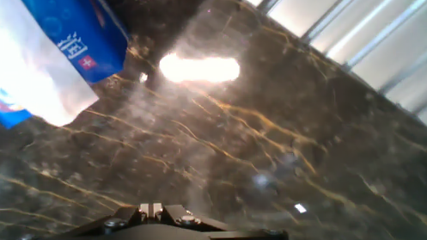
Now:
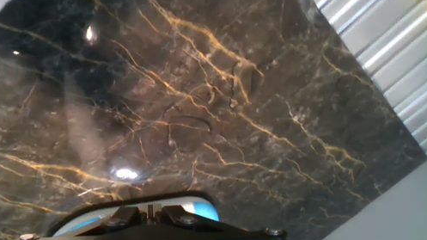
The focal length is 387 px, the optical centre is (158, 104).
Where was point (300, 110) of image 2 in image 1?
[377, 181]
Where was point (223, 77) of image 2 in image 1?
[282, 150]
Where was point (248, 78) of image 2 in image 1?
[310, 152]
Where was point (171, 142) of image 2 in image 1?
[238, 199]
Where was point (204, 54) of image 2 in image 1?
[259, 131]
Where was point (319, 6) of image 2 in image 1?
[379, 91]
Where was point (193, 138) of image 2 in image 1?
[261, 198]
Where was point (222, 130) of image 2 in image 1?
[290, 194]
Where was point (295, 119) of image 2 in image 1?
[374, 189]
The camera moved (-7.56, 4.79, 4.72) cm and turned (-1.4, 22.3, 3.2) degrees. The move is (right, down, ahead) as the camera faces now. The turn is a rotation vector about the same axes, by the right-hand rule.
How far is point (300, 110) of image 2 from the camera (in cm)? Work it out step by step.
In image 1: (377, 181)
Lens distortion: small
With the camera's turn undone = (377, 181) rotated by (1.4, -22.3, -3.2) degrees = (210, 155)
Shift in x = 210 - 300 = -90 px
Pixels from centre = 210 - 158 = 52 px
Depth = (focal length * move right - pixels from centre * move ahead) / shift = (387 * (-7.56) - 52 * 4.72) / (-90) = (-2925.72 - 245.44) / (-90) = -3171.16 / (-90) = 35.2 cm
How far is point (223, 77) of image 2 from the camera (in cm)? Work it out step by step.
In image 1: (282, 150)
Lens distortion: small
With the camera's turn undone = (282, 150) rotated by (1.4, -22.3, -3.2) degrees = (129, 136)
Shift in x = 129 - 223 = -94 px
Pixels from centre = 129 - 158 = -29 px
Depth = (focal length * move right - pixels from centre * move ahead) / shift = (387 * (-7.56) - (-29) * 4.72) / (-94) = (-2925.72 - (-136.88)) / (-94) = -2788.84 / (-94) = 29.7 cm
